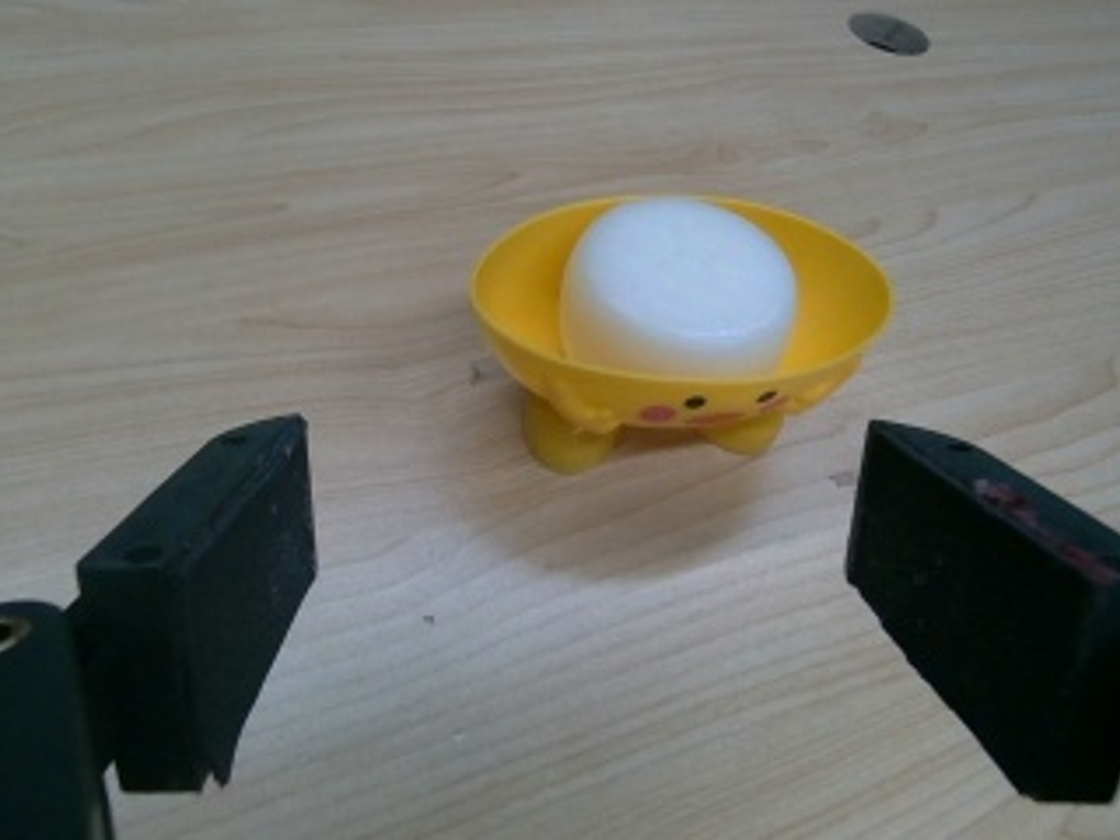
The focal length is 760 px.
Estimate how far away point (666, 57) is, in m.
0.40
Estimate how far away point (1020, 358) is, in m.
0.30
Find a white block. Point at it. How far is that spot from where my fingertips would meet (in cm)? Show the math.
Where the fingertips would meet: at (572, 471), depth ≈ 11.4 cm
White block: at (677, 285), depth ≈ 20.4 cm
Forward = object depth - fingertip depth = 20.4 - 11.4 = 9.0 cm
Right of the fingertips ≈ 3.6 cm
Down from the fingertips ≈ -4.4 cm
Total distance = sqrt(forward^2 + right^2 + down^2) = sqrt(9.0^2 + 3.6^2 + (-4.4)^2) = 10.6 cm
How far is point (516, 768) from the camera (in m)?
0.19
